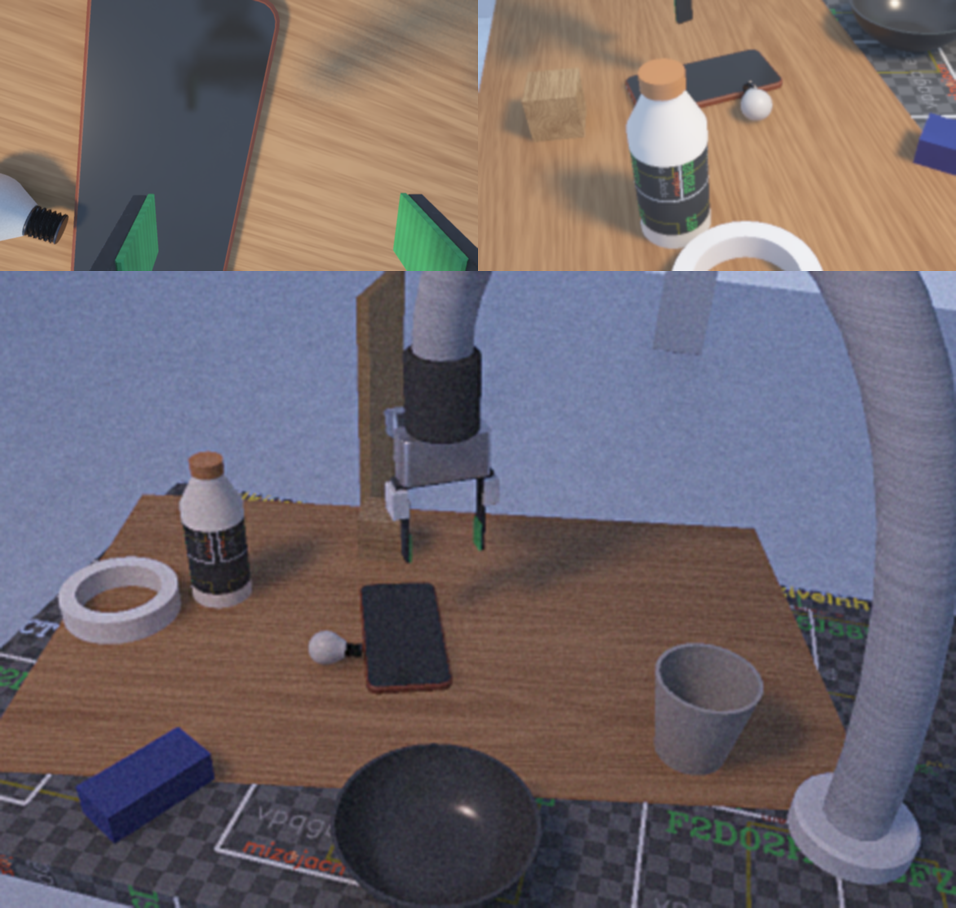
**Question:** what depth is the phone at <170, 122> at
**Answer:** Depth: 0.166 meters.

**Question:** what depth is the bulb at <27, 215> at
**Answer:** Depth: 0.165 meters.

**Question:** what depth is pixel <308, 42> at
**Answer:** Depth: 0.165 meters.

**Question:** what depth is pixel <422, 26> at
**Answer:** Depth: 0.164 meters.

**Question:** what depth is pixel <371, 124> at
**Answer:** Depth: 0.178 meters.

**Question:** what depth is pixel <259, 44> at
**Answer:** Depth: 0.156 meters.

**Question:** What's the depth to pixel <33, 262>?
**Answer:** It's roughly 0.196 meters from the lens.

